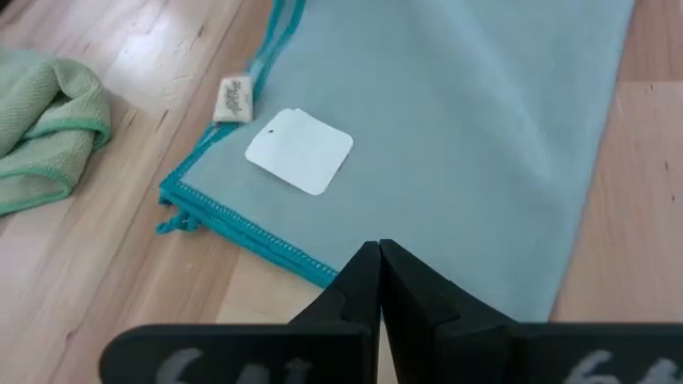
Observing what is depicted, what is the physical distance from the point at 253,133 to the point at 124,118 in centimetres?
10.9

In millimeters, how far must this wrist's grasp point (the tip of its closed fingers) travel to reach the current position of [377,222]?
43

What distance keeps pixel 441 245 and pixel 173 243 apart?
133 mm

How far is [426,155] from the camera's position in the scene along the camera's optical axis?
15.9 cm

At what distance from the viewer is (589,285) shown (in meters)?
0.120

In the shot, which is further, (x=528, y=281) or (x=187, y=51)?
(x=187, y=51)

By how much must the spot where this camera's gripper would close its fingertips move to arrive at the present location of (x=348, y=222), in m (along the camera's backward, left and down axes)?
(-0.046, 0.008, -0.007)

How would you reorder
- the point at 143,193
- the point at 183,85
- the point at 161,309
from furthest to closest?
1. the point at 183,85
2. the point at 143,193
3. the point at 161,309

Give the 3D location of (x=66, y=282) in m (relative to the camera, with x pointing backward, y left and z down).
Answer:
(-0.186, 0.151, 0.047)

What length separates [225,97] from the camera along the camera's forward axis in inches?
7.73

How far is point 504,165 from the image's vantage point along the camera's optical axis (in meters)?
0.147

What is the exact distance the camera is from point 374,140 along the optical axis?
17.0 centimetres

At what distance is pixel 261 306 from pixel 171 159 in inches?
4.38

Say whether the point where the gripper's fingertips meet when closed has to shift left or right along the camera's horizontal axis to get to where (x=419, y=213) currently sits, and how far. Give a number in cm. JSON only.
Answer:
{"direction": "right", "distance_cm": 2.2}

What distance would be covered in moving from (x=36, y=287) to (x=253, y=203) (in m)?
0.135

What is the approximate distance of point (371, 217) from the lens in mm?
154

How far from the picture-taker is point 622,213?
0.127m

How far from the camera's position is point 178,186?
185 mm

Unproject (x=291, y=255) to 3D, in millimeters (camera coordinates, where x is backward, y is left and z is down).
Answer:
(-153, 23, 26)

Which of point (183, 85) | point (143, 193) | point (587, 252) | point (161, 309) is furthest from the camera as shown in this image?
point (183, 85)

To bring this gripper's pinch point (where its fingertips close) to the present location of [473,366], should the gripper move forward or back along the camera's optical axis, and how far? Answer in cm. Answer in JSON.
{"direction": "back", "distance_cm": 6.5}

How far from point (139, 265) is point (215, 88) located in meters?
0.116

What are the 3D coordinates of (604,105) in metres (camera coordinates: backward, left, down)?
(-0.146, -0.111, -0.039)

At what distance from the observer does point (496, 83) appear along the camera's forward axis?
165mm

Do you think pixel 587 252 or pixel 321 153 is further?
pixel 321 153

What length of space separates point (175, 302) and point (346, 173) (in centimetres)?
10.1
